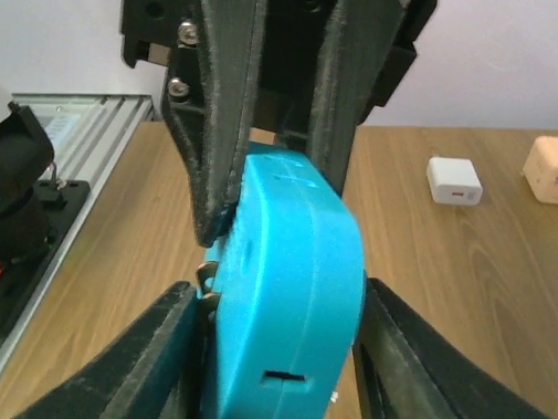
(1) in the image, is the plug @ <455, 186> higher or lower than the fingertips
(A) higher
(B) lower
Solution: (A) higher
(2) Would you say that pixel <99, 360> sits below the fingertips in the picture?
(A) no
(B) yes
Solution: (B) yes
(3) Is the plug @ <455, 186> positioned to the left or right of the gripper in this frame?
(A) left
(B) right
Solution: (B) right
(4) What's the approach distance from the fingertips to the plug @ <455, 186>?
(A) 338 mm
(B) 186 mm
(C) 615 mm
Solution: (A) 338 mm
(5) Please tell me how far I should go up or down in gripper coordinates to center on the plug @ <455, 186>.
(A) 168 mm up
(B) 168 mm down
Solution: (B) 168 mm down
